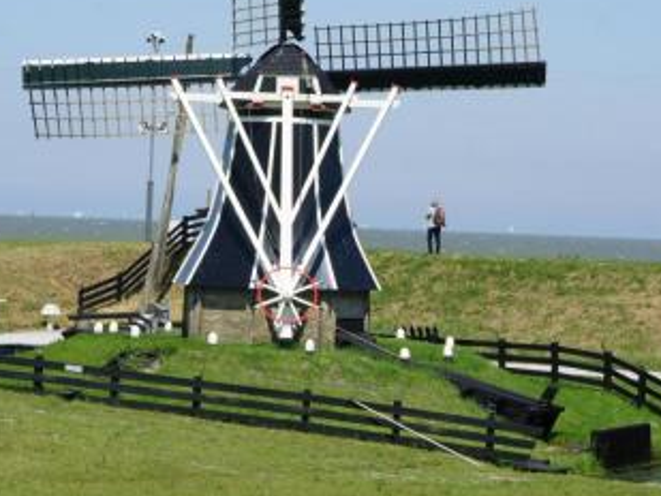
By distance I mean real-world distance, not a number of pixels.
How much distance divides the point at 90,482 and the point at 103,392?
10374mm

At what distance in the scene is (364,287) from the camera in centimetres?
4487

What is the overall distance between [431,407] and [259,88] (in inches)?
375

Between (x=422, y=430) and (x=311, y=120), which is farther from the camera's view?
(x=311, y=120)

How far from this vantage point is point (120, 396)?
39330 mm

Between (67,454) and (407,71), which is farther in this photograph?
(407,71)

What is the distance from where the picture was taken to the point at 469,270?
70.6 metres

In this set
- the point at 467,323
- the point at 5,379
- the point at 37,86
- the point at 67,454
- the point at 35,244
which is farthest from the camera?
the point at 35,244

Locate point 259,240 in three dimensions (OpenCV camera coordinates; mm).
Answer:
(-1747, -185, 43640)

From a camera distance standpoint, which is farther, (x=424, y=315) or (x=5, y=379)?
(x=424, y=315)

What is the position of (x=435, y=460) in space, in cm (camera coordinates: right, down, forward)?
(202, 410, 3425)

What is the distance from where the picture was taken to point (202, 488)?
29.1 meters

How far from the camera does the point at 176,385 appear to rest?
38.3 meters

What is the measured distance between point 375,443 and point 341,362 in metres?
6.38

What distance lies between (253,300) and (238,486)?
48.5ft

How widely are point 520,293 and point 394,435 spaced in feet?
107

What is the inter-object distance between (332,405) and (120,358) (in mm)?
7593

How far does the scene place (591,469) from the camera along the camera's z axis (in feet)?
126

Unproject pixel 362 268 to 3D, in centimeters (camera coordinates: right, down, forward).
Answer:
(82, 52, 4510)

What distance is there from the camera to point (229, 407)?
1526 inches

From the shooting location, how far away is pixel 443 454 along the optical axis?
35231mm

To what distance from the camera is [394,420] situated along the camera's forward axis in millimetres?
36053

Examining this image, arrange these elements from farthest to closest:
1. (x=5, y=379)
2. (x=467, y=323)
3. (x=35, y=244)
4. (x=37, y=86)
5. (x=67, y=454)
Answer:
1. (x=35, y=244)
2. (x=467, y=323)
3. (x=37, y=86)
4. (x=5, y=379)
5. (x=67, y=454)
